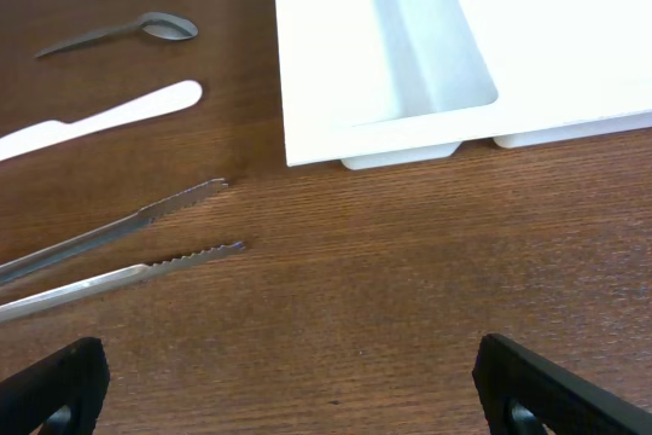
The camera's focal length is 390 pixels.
To point right at the white plastic knife at (x=173, y=98), the image-frame shift for the gripper is up.
To line the gripper up with the spoon, it should move nine centimetres left and seven centimetres up.
The along-axis distance from the fingertips to the white plastic knife at (x=173, y=98) works out to nineteen centimetres.
The off-center distance of the white plastic knife at (x=173, y=98) from the gripper centerline is eight centimetres left.
